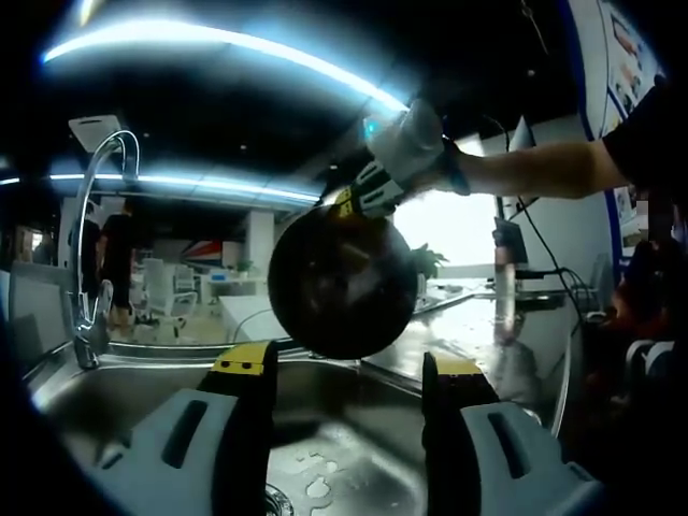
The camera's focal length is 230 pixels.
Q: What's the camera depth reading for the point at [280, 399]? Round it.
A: 28 cm
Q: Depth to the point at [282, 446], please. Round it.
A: 27 cm
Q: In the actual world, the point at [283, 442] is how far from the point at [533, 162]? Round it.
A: 58 cm
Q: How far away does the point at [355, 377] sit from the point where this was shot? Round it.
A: 30 cm
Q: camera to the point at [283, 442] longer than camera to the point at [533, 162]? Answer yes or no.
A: Yes
